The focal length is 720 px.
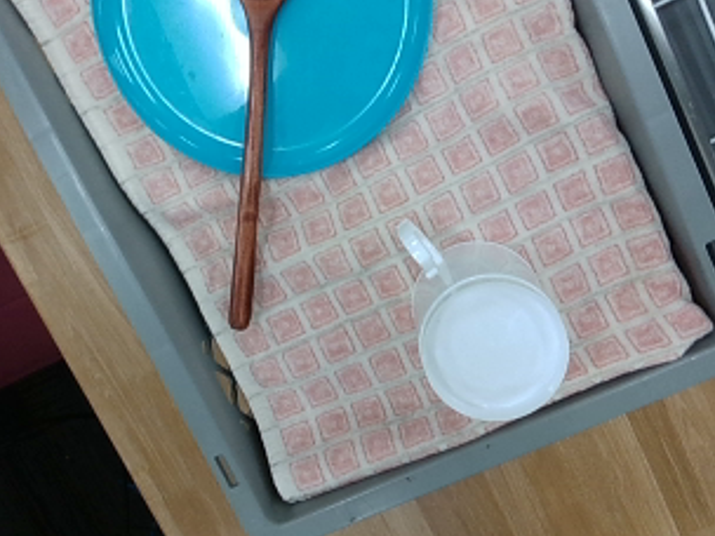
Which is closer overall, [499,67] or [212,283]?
[499,67]

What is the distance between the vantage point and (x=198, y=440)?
40.7 cm

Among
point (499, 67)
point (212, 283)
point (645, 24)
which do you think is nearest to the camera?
point (645, 24)

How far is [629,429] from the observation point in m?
0.503

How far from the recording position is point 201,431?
40.6 centimetres

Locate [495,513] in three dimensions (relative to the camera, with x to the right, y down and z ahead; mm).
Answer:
(100, 178, 525)

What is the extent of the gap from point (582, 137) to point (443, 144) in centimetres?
7.1

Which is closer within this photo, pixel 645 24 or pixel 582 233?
pixel 645 24

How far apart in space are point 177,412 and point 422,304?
0.822 ft

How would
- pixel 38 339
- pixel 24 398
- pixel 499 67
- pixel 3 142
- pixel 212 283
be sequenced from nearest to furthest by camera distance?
1. pixel 499 67
2. pixel 212 283
3. pixel 3 142
4. pixel 38 339
5. pixel 24 398

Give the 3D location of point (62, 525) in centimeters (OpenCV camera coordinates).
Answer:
(-58.0, 50.6, 143.4)

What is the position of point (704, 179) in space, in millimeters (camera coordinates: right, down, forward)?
(171, -43, 355)

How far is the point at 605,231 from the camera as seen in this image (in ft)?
1.256

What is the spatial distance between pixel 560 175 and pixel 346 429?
18.6 centimetres

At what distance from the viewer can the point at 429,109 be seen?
0.378m

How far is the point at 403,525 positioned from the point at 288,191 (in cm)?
27.6

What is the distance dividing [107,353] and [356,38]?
299mm

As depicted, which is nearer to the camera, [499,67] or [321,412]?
[499,67]

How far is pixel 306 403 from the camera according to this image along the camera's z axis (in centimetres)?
42.1

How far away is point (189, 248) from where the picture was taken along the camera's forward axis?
1.368ft

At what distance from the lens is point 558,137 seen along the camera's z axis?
0.372 metres

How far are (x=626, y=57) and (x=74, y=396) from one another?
1265mm

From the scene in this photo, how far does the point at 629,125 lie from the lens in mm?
365
